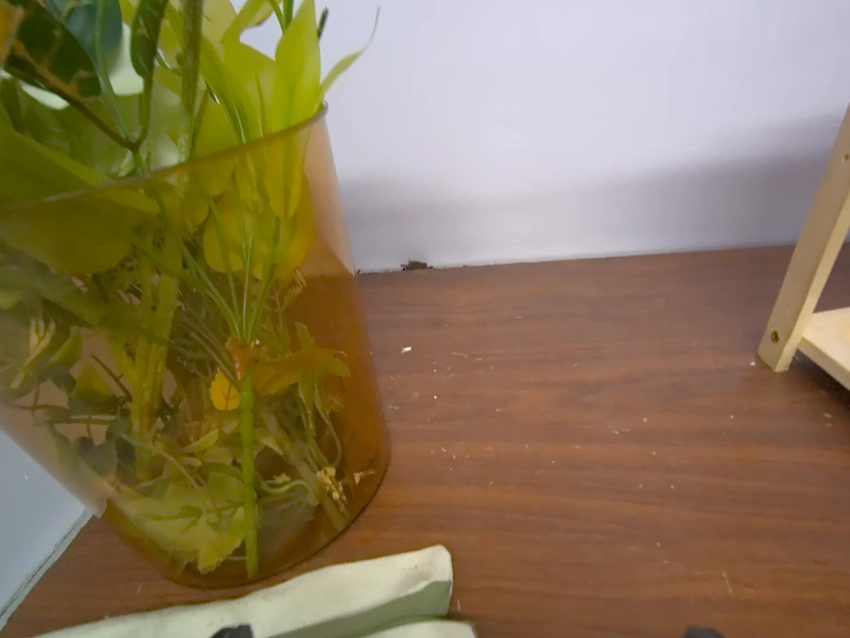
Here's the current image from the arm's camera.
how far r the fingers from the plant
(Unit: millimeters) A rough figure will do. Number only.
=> 165
